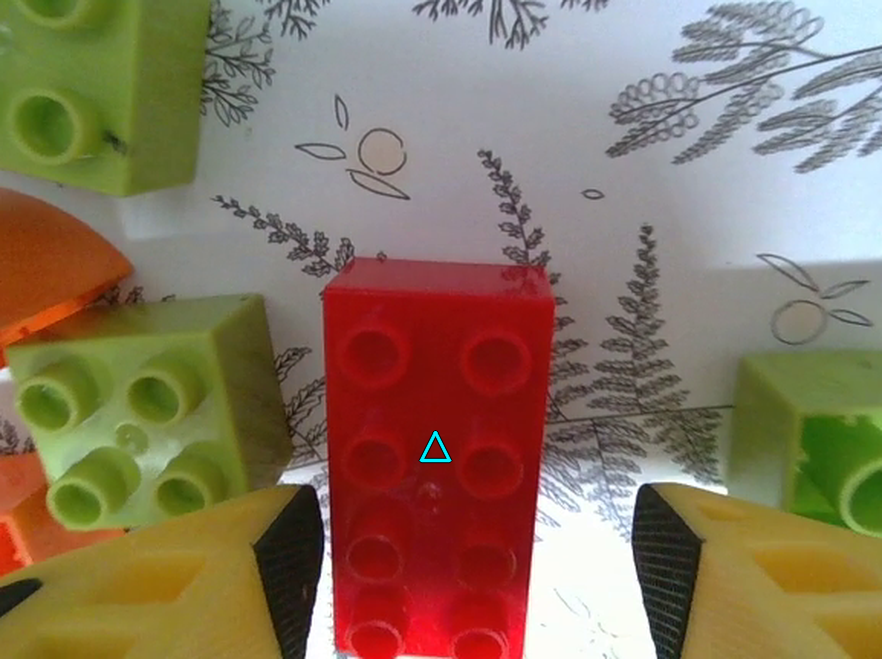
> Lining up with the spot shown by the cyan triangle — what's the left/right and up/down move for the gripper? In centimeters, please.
left by 0.6; up by 1.5
